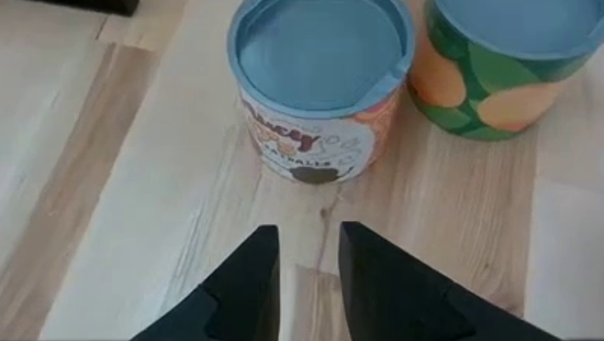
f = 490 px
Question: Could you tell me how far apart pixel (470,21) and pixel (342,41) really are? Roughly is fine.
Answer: 4 cm

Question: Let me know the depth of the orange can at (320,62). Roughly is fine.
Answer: 18 cm

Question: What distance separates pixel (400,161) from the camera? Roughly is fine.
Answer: 21 cm

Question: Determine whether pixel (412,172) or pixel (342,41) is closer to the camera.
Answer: Pixel (342,41)

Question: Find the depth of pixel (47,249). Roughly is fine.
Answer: 20 cm

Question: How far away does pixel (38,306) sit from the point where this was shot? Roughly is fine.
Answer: 19 cm

